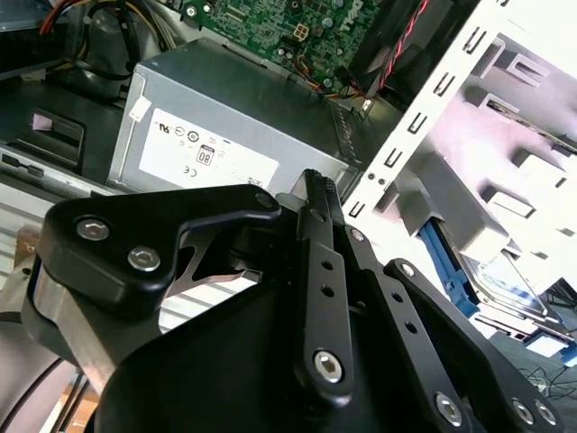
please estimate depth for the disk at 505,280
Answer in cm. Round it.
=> 32 cm.
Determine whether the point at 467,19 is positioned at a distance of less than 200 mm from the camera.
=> Yep.
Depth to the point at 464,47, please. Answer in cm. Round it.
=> 17 cm.
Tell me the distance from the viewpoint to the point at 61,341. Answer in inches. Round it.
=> 3 in.
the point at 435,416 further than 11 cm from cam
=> Nope.
